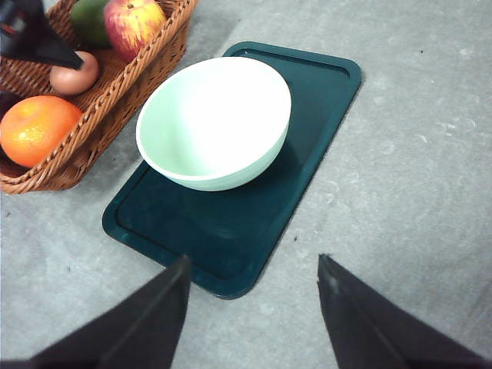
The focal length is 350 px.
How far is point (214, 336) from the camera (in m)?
0.26
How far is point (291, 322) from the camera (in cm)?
25.5
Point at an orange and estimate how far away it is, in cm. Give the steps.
Pixel: (34, 129)
Endpoints: (7, 156), (61, 97)
Apparent span = √((61 − 7)² + (156 − 97)²) = 80 px
Physical span ≈ 7.5 cm
Distance = focal length × physical span ÷ apparent span = 350 × 7.5 ÷ 80 = 32.8 cm
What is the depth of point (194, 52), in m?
0.44
